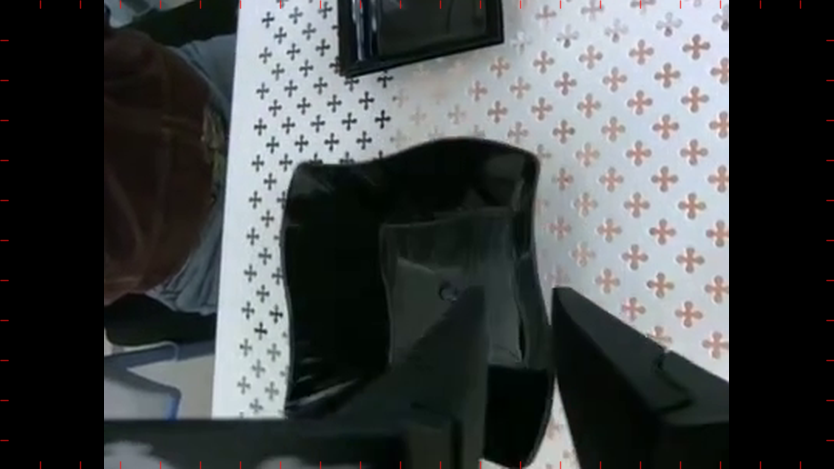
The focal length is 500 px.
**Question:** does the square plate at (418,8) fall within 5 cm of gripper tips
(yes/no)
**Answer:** no

